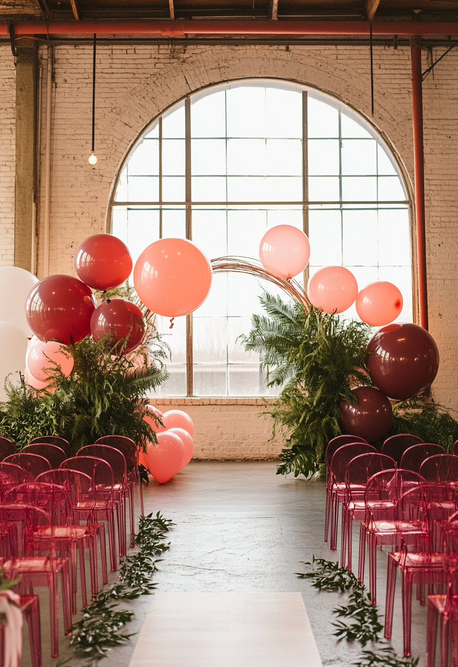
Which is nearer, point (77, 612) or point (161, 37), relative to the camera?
point (77, 612)

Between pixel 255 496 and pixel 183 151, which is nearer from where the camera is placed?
pixel 255 496

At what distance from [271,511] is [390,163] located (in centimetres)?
625

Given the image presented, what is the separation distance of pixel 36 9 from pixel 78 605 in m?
9.00

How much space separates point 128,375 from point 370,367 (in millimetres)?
2759

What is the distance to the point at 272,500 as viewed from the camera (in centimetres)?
661

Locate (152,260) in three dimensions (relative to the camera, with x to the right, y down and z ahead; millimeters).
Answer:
(-639, -609, 4953)

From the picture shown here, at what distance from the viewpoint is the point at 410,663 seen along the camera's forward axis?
2.99m

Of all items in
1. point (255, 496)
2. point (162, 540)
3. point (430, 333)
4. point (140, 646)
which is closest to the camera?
point (140, 646)

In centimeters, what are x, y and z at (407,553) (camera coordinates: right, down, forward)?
(101, 125, 337)

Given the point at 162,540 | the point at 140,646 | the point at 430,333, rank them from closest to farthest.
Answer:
the point at 140,646 < the point at 162,540 < the point at 430,333

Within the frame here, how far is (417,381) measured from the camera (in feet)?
21.5

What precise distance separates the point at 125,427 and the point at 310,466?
2.48 m

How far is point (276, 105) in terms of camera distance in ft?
32.1

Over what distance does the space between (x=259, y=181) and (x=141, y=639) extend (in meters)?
7.74

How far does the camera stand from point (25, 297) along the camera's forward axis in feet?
22.0

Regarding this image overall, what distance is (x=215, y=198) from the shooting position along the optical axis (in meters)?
9.69

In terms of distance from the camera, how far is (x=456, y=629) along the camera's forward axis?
2.58m

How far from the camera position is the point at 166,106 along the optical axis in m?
9.53

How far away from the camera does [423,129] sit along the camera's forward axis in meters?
9.54

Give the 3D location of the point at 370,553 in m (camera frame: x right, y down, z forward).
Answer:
(0.96, 1.49, 4.02)

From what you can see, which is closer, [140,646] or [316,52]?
[140,646]

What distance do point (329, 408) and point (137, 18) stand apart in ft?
22.6
